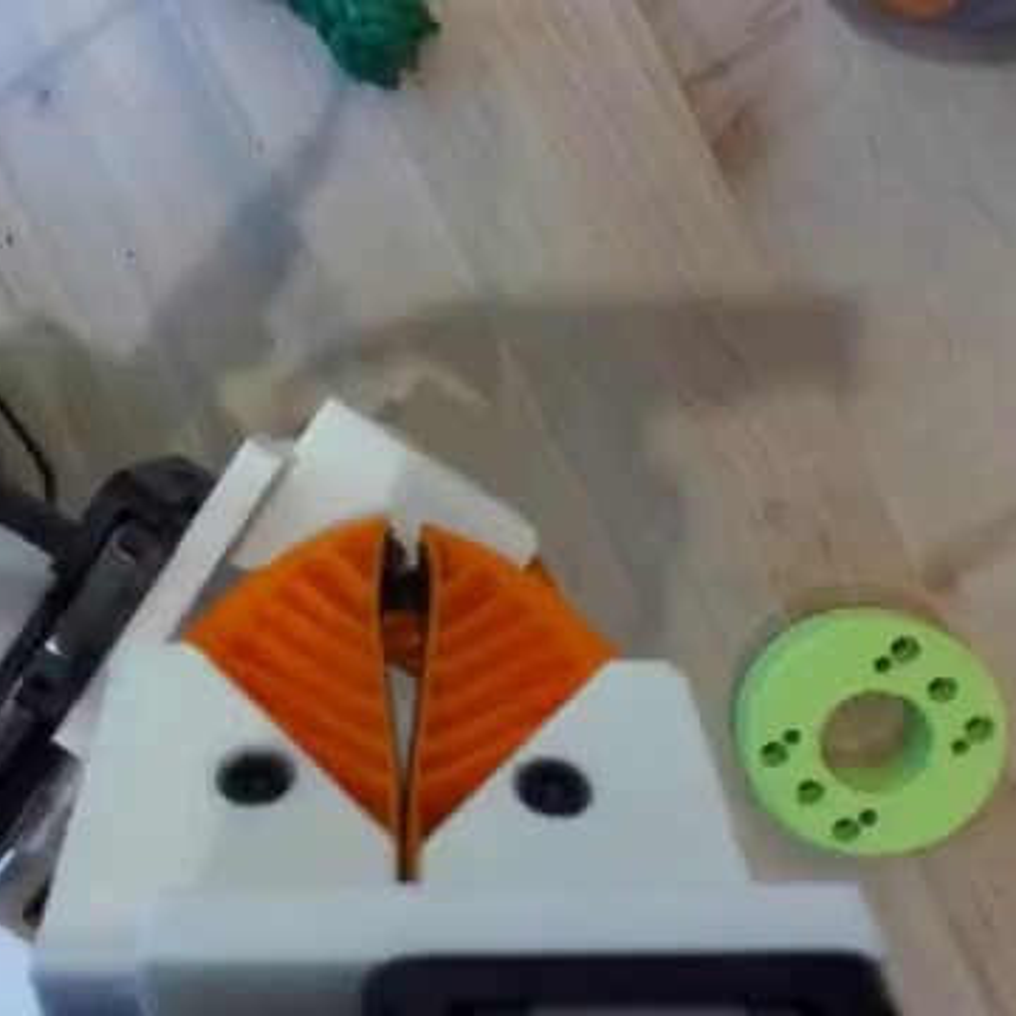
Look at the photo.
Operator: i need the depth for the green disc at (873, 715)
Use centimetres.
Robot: Approximately 38 cm.
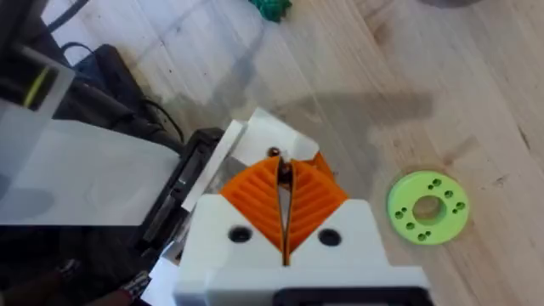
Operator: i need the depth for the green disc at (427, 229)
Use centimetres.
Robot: Approximately 37 cm.
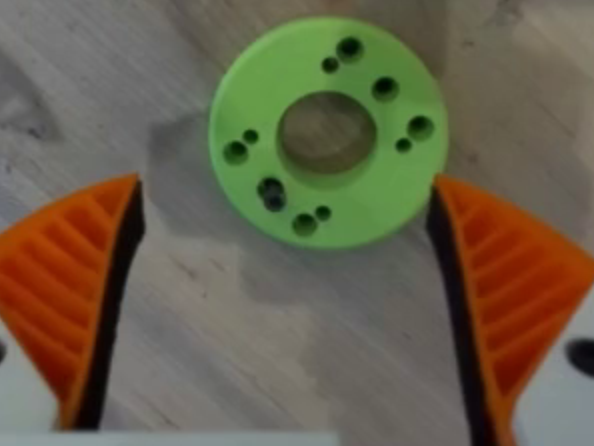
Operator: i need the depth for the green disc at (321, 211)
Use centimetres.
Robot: Approximately 29 cm.
